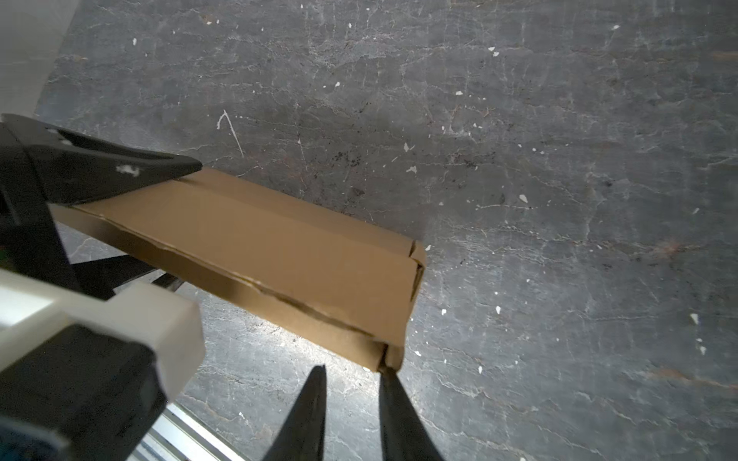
Prompt: Estimate the distance that separates the spot at (x=496, y=407) and the spot at (x=65, y=292). Measure in mm. Answer in JSON.
Response: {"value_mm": 312}

Prompt: Distance of the spot at (x=496, y=407) from the lens (mm)? Answer in JSON.
Response: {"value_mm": 245}

Prompt: Tell me by how much the spot at (x=444, y=111) is farther from the camera than the spot at (x=65, y=292). Measure in mm. Answer in JSON.
Response: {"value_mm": 195}

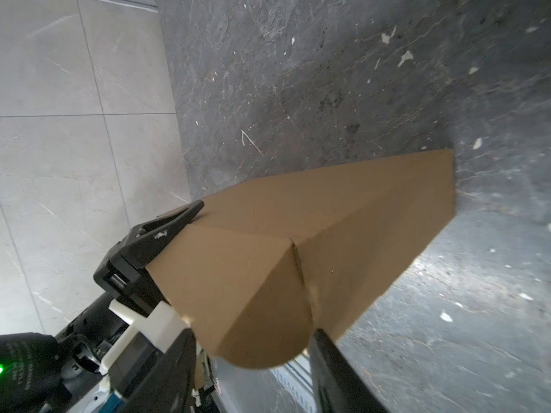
Prompt: Estimate the distance that separates the spot at (x=290, y=32) and the spot at (x=9, y=267). Measure in mm. Answer in JSON.
Response: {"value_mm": 777}

Prompt: Distance of the spot at (x=290, y=32) from the lens (mm)? Answer in JSON.
Response: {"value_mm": 273}

Prompt: Tell me by how much the spot at (x=9, y=267) is farther from the camera than the spot at (x=491, y=395). Measure in mm. Answer in JSON.
Response: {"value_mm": 303}

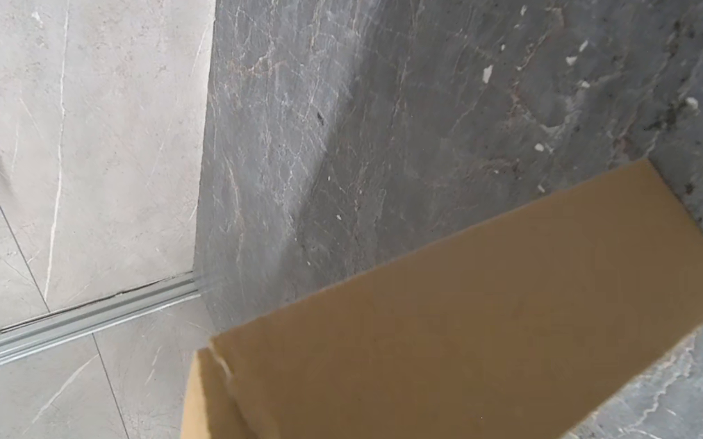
Prompt: Estimate the distance that separates the spot at (x=161, y=54) and the spot at (x=162, y=377). Measure in mm. Answer in JSON.
Response: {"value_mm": 497}

Prompt: Distance of the spot at (x=162, y=377) from the lens (mm)? Answer in JSON.
Response: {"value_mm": 743}

Prompt: Tell me by how much the spot at (x=4, y=120) is farther from the camera than the spot at (x=661, y=216). Measure in mm. Answer in JSON.
Response: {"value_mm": 286}

